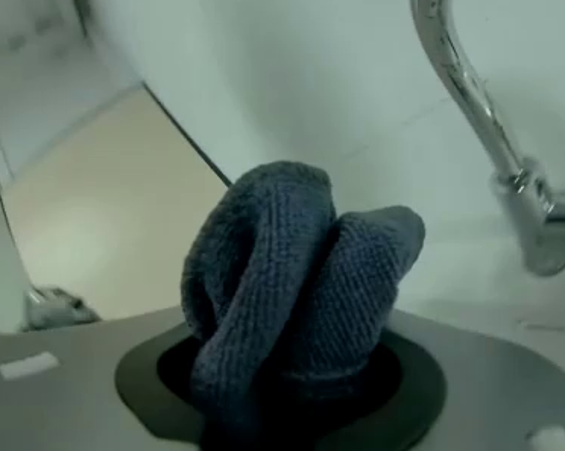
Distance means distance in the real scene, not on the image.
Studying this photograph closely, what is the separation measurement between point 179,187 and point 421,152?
84.3 cm

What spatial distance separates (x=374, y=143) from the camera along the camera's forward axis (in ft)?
0.959

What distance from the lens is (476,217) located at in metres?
0.244

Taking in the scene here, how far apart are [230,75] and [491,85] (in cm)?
44.9

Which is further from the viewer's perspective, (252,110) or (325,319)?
(252,110)

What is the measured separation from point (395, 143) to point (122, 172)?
3.262 feet

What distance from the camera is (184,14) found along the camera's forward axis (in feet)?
1.103

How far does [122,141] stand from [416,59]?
108.5 cm

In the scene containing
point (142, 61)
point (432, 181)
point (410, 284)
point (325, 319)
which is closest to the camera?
point (325, 319)

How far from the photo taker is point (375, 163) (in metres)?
0.318

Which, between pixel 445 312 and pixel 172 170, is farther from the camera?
pixel 172 170

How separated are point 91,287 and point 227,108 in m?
0.863

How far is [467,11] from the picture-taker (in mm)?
102

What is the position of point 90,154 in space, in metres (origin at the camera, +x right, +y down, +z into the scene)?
(-0.852, -0.278, 0.811)

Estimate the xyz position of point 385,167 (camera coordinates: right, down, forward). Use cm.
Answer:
(15.2, -8.2, 31.2)

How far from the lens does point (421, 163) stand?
0.849 feet

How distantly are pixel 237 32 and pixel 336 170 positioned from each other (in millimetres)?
303

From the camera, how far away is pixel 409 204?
327 millimetres

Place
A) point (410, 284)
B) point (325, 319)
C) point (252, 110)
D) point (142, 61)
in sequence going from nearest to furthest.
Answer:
point (325, 319), point (410, 284), point (252, 110), point (142, 61)

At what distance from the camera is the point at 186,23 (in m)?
0.357

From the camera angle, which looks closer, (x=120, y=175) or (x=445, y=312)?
(x=445, y=312)

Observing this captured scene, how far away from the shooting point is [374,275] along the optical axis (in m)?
0.066

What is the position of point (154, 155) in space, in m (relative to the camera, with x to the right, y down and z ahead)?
(-0.536, -0.273, 0.853)
